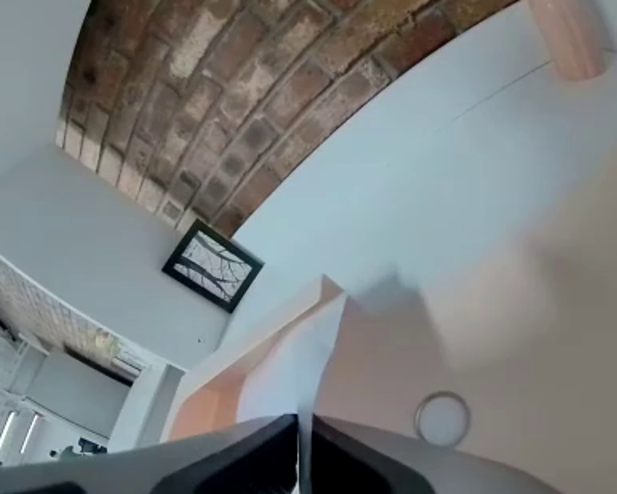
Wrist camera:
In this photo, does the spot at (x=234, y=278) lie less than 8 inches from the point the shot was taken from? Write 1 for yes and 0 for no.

0

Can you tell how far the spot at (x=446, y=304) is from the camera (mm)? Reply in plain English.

Seen from the camera, the spot at (x=446, y=304) lies at a depth of 135 millimeters.

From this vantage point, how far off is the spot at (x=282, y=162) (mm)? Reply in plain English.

The distance from the camera to the spot at (x=282, y=162) is 435 millimeters.

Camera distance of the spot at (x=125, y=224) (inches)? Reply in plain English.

The camera is separated from the spot at (x=125, y=224) by 15.3 inches.

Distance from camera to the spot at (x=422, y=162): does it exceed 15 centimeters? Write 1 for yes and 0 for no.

1

